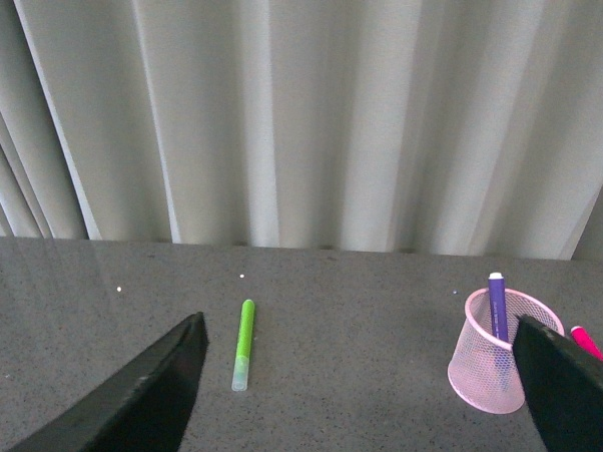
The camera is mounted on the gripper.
The remaining forward travel before the fingers are even with the purple pen at [495, 281] is 25.3 centimeters.
For alignment with the purple pen at [495, 281], the direction of travel is right.
